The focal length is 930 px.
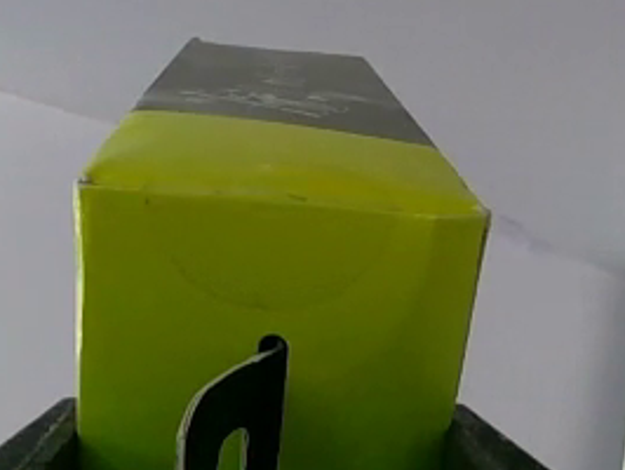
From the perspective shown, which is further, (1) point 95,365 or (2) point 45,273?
(2) point 45,273

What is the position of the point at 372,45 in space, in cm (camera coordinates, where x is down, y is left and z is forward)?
(-16.6, -5.2, 82.9)

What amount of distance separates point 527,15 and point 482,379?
427 millimetres

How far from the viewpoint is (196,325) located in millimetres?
121

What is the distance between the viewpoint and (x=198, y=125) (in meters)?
0.147

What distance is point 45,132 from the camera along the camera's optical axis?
102.8 centimetres

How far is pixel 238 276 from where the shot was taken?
120 mm

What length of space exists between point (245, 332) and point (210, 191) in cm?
1.9

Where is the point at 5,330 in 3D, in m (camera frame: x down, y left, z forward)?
(0.099, 0.319, 0.945)

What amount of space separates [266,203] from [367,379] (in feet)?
0.091

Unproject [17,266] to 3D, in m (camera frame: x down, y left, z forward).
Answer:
(0.034, 0.314, 0.971)

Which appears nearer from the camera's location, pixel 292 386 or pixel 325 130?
pixel 292 386

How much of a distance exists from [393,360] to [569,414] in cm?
95.6

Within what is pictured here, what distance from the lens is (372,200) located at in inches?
4.70

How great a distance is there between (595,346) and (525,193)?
206 millimetres

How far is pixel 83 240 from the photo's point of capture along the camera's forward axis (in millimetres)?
118

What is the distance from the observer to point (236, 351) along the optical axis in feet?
0.401

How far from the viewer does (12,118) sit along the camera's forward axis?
1027mm

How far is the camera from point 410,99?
2.921 ft

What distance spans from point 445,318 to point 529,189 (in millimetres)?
887

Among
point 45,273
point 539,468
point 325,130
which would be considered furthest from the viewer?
point 45,273

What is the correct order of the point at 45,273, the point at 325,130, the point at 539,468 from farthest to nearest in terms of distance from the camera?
the point at 45,273
the point at 325,130
the point at 539,468

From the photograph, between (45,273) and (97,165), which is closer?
(97,165)
